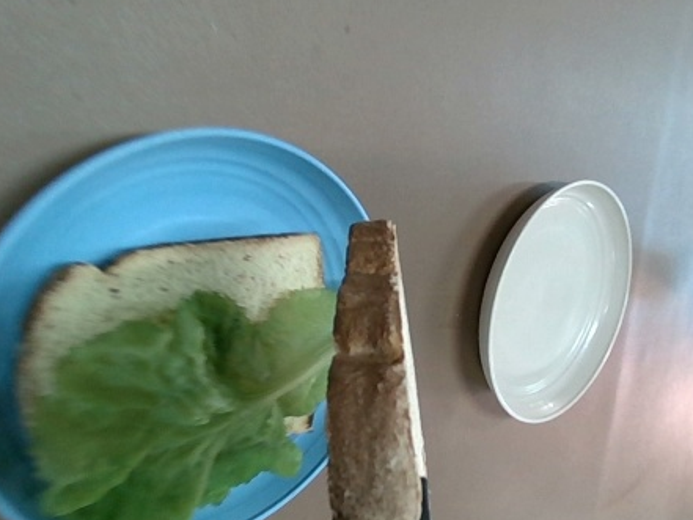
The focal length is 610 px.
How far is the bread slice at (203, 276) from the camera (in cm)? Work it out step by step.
Real span ≈ 13.4 cm
Opposite edges: (21, 351), (308, 234)
Span in pixels = √((308 - 21)² + (351 - 234)²) = 310 px
Depth = focal length · real span / span in pixels = 610 · 13.4 / 310 = 26.4 cm
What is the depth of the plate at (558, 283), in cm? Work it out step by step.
Real span ≈ 19.9 cm
Opposite edges: (524, 421), (584, 181)
Span in pixels = √((584 - 524)² + (421 - 181)²) = 247 px
Depth = focal length · real span / span in pixels = 610 · 19.9 / 247 = 49.1 cm
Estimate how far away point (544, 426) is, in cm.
56.7
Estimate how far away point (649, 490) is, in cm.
82.4
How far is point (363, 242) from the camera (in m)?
0.16
